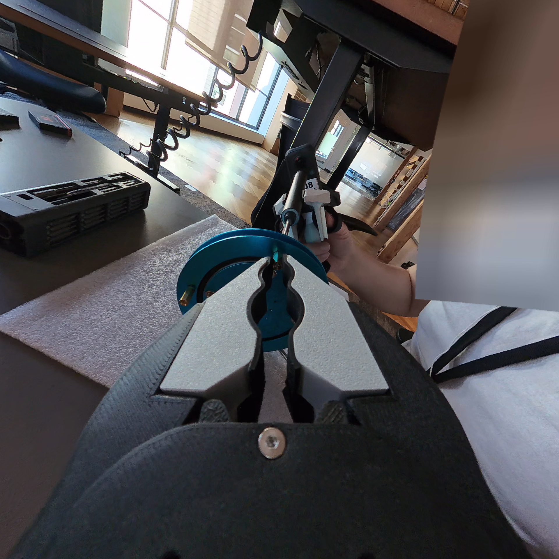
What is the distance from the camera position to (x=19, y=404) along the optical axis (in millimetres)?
130

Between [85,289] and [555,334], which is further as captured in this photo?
[555,334]

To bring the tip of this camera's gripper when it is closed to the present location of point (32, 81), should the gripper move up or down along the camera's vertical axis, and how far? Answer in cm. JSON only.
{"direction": "up", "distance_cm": 102.7}

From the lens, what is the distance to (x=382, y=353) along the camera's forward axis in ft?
0.244

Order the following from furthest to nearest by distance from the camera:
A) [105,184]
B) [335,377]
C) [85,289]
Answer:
[105,184], [85,289], [335,377]

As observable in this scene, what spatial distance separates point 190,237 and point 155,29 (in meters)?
4.646

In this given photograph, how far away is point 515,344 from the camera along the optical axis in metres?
0.243

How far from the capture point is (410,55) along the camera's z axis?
1.650 feet

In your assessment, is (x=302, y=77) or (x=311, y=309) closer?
(x=311, y=309)

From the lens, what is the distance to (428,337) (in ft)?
1.093

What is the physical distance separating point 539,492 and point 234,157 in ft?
15.585

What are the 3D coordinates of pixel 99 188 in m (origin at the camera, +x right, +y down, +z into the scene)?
(-0.199, -0.101, 0.259)

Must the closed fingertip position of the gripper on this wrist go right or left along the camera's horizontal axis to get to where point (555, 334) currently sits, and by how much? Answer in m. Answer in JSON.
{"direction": "right", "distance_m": 0.260}

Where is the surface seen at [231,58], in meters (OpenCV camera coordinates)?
(-0.853, -3.927, 4.176)

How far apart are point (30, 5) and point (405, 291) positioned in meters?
1.816

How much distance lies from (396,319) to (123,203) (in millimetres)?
2358

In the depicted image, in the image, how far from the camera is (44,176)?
0.959 ft

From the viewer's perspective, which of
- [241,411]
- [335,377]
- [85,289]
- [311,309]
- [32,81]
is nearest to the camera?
[335,377]

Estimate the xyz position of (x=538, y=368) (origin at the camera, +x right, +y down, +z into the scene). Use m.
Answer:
(0.239, 0.082, 0.217)

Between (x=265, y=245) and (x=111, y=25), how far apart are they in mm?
3745

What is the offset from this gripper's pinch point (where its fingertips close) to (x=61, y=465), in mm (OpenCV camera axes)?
(-111, 109, -33)

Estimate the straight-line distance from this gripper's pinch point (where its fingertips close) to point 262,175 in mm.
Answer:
4362

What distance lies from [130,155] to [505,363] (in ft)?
9.054

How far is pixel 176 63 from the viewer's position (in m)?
3.636

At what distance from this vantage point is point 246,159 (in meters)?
4.554

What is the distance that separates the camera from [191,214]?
1.287ft
